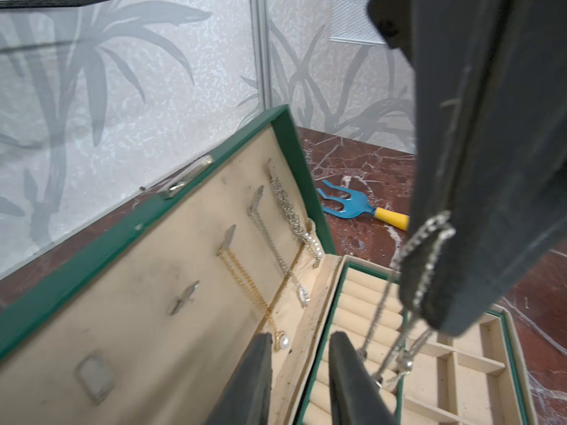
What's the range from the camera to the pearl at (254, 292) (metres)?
About 0.187 meters from the camera.
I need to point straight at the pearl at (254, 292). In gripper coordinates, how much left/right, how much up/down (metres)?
It's 0.035 meters left and 0.051 meters down in the gripper's frame.
